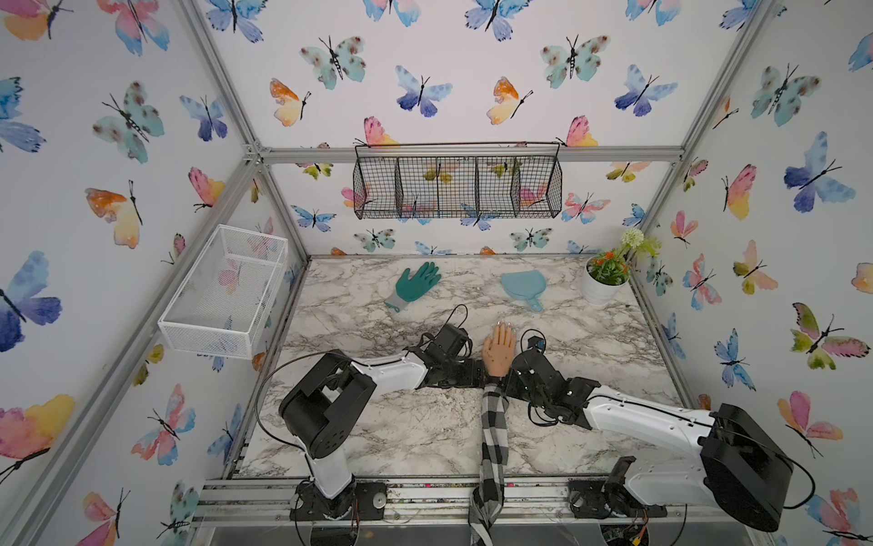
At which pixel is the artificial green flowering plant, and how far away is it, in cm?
(603, 267), 97.3 cm
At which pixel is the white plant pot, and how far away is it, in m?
(606, 281), 1.028 m
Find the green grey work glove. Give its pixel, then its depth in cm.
(408, 289), 113.5 cm
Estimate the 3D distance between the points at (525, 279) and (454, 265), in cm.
24.8
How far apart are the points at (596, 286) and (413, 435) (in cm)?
66.6
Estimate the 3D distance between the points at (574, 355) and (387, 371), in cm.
63.0
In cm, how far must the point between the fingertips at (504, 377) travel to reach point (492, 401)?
6.7
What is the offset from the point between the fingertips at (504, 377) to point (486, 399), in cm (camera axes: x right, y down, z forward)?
-4.8, 4.8, -1.9
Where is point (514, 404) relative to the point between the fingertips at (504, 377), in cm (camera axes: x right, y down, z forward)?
3.0, 7.8, 2.9
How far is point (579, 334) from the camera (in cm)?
103.6
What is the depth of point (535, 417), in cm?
87.8
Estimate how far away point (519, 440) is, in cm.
84.1
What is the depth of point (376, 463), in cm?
81.1
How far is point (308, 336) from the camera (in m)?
1.027
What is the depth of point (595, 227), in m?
1.175
